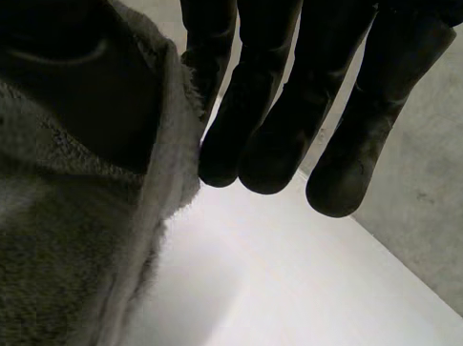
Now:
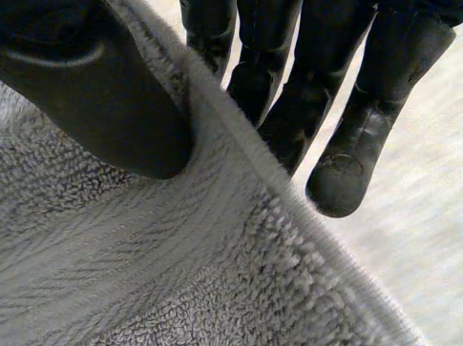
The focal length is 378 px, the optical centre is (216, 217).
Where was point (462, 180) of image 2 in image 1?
out of view
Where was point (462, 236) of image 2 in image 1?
out of view
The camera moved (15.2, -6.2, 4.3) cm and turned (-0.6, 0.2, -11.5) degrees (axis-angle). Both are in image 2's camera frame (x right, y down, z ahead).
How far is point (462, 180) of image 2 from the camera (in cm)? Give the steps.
Same point in image 1: out of view, so can't triangulate
Estimated depth ≈ 50.1 cm
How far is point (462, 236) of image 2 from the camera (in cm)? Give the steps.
Same point in image 1: out of view, so can't triangulate
Estimated depth ≈ 51.5 cm
